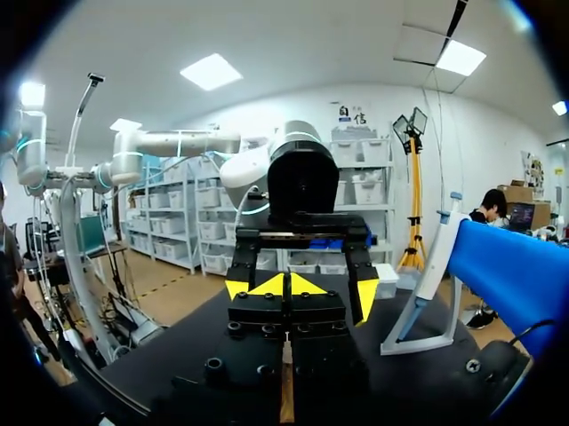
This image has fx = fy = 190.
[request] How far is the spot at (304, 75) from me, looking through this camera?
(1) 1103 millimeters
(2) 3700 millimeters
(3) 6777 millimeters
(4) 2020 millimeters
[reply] (4)
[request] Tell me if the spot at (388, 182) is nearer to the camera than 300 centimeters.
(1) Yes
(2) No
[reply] (1)
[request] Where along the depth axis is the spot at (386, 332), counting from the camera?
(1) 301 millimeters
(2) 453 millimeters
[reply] (1)
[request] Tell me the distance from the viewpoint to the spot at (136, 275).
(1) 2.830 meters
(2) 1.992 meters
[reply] (2)
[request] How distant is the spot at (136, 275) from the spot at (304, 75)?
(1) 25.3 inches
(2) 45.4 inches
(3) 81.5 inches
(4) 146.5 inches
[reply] (4)
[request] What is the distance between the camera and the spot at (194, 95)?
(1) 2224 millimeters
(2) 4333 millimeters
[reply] (1)
